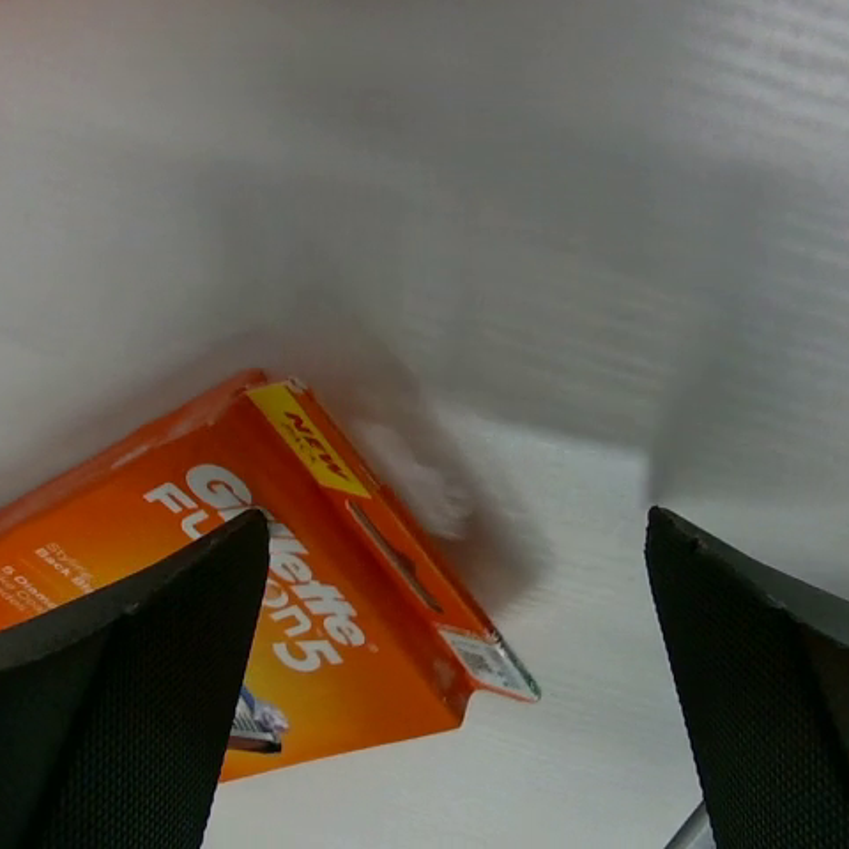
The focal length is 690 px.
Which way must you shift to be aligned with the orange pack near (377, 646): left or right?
left

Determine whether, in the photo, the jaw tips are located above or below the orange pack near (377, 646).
above

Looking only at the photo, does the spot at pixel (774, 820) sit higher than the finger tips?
no

